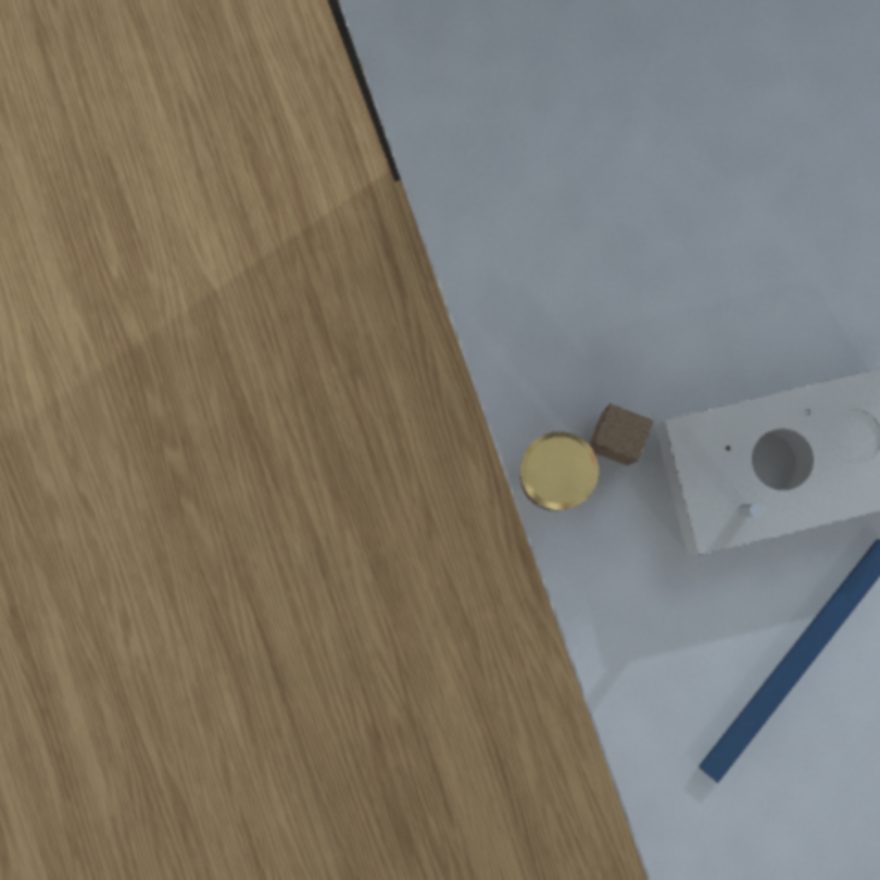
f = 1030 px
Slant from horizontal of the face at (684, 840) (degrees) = 0
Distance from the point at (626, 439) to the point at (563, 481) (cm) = 7.9
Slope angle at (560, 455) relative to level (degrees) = 0
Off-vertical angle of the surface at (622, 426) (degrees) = 90
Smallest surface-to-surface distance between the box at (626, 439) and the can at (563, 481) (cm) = 0.8
